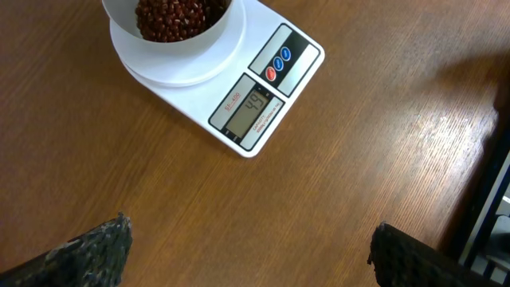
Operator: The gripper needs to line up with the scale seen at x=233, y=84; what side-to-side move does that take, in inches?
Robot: left: 0.9
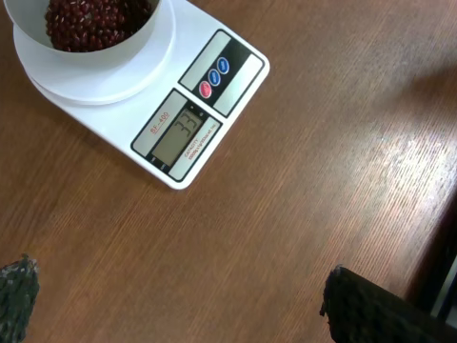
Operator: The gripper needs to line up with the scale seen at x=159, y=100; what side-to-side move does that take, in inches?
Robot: left: 0.9
